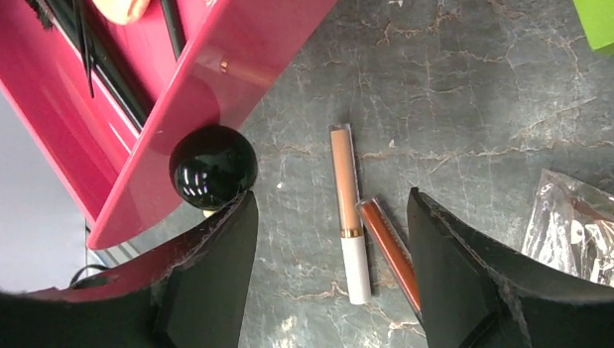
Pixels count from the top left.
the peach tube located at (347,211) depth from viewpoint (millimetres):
249
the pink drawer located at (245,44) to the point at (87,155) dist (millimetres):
138
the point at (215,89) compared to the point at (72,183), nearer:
point at (215,89)
